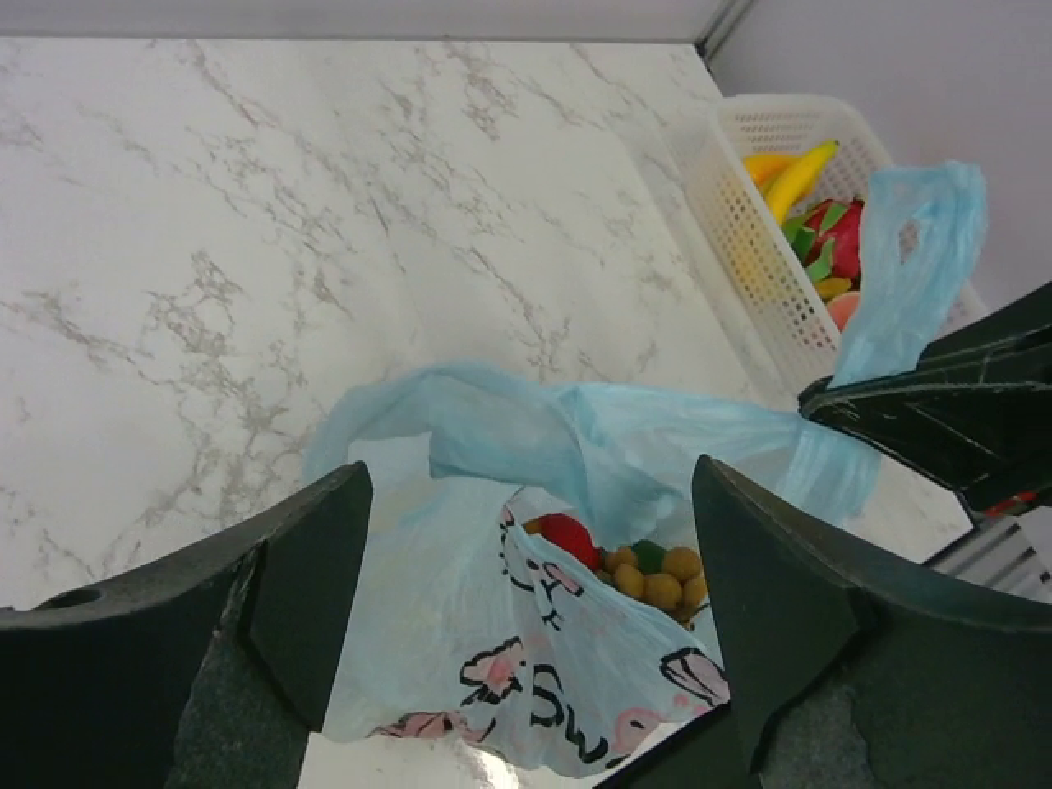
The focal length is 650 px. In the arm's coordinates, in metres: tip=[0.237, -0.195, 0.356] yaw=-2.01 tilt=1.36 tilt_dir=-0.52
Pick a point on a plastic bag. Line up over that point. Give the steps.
Plastic bag: pixel (487, 640)
Spot straight below the gripper: (405, 585)
Gap right in the image ≈ 0.040 m
Gap up in the image ≈ -0.020 m
Image right, in the arm's axes = (cos(yaw), sin(yaw)) = (cos(-2.01), sin(-2.01)) = (-0.425, -0.905)
Image up, in the arm's axes = (-sin(yaw), cos(yaw)) = (0.905, -0.425)
Move = gap right * image right + gap up * image up = 0.040 * (-0.425, -0.905) + (-0.020) * (0.905, -0.425) = (-0.035, -0.028) m
Goal = tip + move = (0.237, -0.195) + (-0.035, -0.028) = (0.202, -0.223) m
Length of the move = sqrt((-0.035)^2 + (-0.028)^2) = 0.045 m
Already lined up (within 0.02 m)? 0.045 >= 0.02, so no
